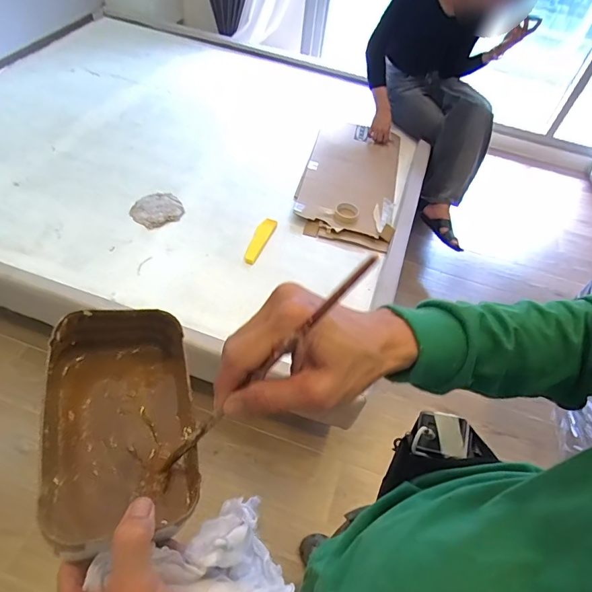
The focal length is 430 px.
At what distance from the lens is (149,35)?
6.912 ft

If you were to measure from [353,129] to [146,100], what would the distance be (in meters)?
0.920

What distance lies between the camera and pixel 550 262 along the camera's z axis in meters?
2.234

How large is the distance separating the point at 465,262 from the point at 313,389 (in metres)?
2.132

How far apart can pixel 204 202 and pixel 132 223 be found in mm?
274

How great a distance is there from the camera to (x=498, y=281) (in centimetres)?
221.3

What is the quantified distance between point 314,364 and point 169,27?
2.404 m

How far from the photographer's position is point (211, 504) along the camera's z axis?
49.13 inches

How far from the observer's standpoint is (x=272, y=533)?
4.191ft

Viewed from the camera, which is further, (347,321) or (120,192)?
(120,192)

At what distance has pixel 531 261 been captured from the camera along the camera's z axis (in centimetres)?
223.5

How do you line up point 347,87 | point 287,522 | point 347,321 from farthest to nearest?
point 347,87 → point 287,522 → point 347,321

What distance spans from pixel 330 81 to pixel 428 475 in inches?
83.88

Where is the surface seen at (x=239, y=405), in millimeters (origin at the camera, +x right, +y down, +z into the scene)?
(-35, 68, 267)

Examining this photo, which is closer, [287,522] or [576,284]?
[287,522]

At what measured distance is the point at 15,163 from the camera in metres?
1.617

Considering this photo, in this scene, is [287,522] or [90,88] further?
[90,88]

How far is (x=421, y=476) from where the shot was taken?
1.572ft

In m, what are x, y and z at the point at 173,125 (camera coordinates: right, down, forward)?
(-0.537, -0.746, 1.867)

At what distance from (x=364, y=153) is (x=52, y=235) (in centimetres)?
128.4

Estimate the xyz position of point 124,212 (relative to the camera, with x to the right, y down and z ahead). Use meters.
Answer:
(-0.607, -0.294, 1.507)

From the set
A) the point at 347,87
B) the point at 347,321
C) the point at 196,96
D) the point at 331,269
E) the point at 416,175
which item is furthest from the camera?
the point at 347,87

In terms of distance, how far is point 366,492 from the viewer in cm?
138.1
